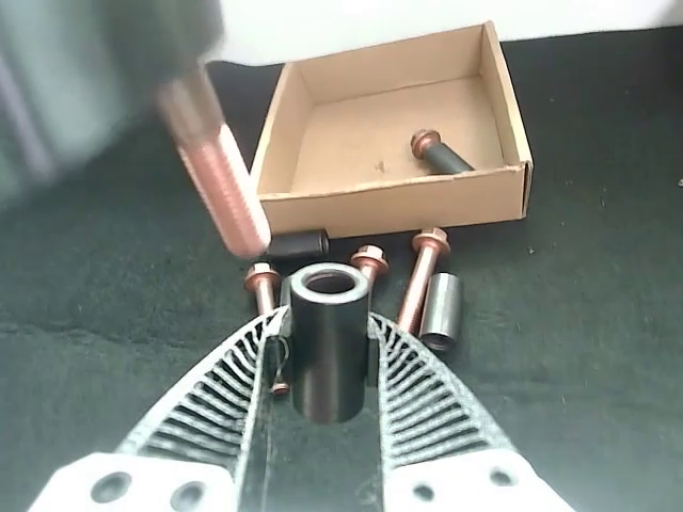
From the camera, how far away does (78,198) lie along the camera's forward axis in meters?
0.415

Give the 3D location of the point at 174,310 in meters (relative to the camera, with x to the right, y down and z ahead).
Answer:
(-0.104, 0.039, 0.312)

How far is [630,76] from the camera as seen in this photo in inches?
13.33

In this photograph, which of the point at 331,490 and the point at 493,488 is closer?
the point at 493,488

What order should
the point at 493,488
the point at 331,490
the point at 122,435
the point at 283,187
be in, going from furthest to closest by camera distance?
the point at 283,187, the point at 122,435, the point at 331,490, the point at 493,488

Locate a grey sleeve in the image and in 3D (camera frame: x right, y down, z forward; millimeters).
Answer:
(443, 309), at (52, 30, 239)

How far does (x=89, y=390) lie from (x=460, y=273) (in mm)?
224

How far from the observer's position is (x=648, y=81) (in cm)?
33.0

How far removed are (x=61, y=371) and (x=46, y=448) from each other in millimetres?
50

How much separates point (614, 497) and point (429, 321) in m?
0.099

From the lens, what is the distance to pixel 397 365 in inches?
4.32

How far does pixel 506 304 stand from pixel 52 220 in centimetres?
36.0

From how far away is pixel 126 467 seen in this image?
76mm

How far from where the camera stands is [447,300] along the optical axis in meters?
0.243

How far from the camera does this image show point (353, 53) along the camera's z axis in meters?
0.366

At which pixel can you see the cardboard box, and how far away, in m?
(390, 204), 0.272 m

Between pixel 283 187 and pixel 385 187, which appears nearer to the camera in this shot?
pixel 385 187

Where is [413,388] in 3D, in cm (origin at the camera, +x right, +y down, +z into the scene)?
(1.6, 2.9, 10.1)

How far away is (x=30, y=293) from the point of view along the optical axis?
0.350 m
